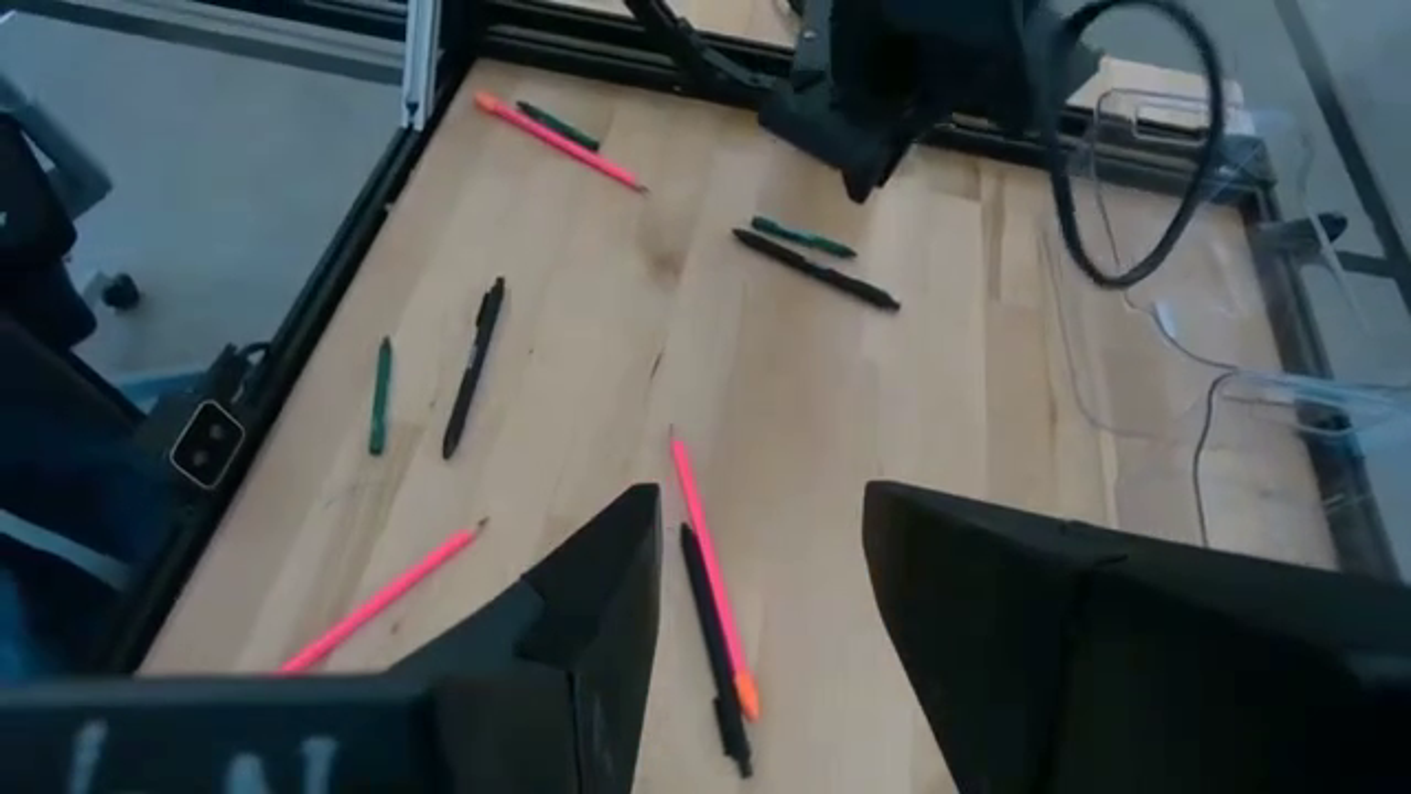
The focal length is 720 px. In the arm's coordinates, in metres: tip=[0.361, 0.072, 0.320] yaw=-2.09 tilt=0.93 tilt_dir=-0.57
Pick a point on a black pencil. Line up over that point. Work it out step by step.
Black pencil: pixel (728, 698)
Going straight down, the gripper lands at: (684, 756)
Gap right in the image ≈ 0.024 m
Gap up in the image ≈ 0.029 m
Image right, in the arm's axes = (cos(yaw), sin(yaw)) = (cos(-2.09), sin(-2.09)) = (-0.496, -0.868)
Image up, in the arm's axes = (-sin(yaw), cos(yaw)) = (0.868, -0.496)
Move = gap right × image right + gap up × image up = 0.024 × (-0.496, -0.868) + 0.029 × (0.868, -0.496) = (0.013, -0.035) m
Target = tip + move = (0.361, 0.072) + (0.013, -0.035) = (0.374, 0.037) m
Distance to move = √(0.013² + (-0.035)²) = 0.037 m
Already lined up (within 0.02 m)? 0.037 ≥ 0.02, so no
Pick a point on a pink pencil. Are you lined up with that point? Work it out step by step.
Pink pencil: pixel (464, 539)
Going straight down, the gripper lands at: (684, 756)
Gap right in the image ≈ -0.136 m
Gap up in the image ≈ 0.116 m
Image right, in the arm's axes = (cos(yaw), sin(yaw)) = (cos(-2.09), sin(-2.09)) = (-0.496, -0.868)
Image up, in the arm's axes = (-sin(yaw), cos(yaw)) = (0.868, -0.496)
Move = gap right × image right + gap up × image up = -0.136 × (-0.496, -0.868) + 0.116 × (0.868, -0.496) = (0.168, 0.061) m
Target = tip + move = (0.361, 0.072) + (0.168, 0.061) = (0.529, 0.133) m
Distance to move = √(0.168² + 0.061²) = 0.179 m
Lined up (within 0.02 m)? 0.179 ≥ 0.02, so no
